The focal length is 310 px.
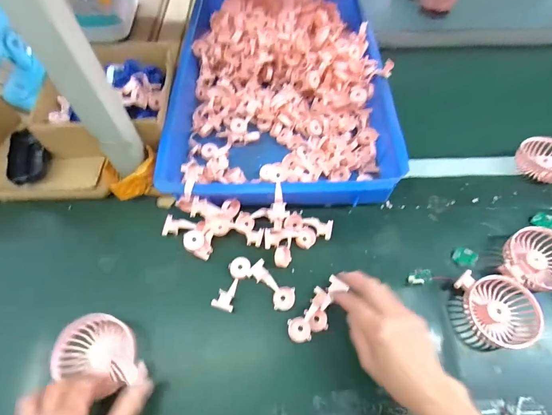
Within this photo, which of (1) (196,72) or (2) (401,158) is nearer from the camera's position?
(2) (401,158)

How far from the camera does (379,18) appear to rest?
37.51 inches

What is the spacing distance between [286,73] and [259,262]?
0.37 m

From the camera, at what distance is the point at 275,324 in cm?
42.5

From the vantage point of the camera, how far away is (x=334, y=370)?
0.40m

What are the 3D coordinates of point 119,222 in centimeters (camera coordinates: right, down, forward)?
(-24.8, 2.3, 49.4)

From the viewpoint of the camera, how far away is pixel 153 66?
0.57m

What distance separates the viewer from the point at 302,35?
1.876 feet

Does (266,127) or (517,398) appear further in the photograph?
(266,127)

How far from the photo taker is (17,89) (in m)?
0.57

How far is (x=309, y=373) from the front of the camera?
39.3cm

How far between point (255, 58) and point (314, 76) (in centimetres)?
11.4

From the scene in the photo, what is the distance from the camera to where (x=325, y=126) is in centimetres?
56.4

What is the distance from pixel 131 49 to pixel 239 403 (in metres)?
0.62

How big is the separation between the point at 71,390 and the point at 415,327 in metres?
0.38

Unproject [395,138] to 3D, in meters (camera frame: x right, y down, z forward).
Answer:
(0.188, -0.110, 0.488)

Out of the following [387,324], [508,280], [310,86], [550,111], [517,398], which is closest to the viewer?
[387,324]

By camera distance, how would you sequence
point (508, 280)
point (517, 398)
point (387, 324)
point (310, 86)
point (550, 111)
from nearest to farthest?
1. point (387, 324)
2. point (517, 398)
3. point (508, 280)
4. point (310, 86)
5. point (550, 111)

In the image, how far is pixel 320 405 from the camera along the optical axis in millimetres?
376

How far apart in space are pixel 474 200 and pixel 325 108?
0.30 metres

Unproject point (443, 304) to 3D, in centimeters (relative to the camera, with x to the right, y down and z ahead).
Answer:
(23.9, 13.9, 43.6)

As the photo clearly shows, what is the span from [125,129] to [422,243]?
0.47 m

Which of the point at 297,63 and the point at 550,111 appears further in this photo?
the point at 550,111
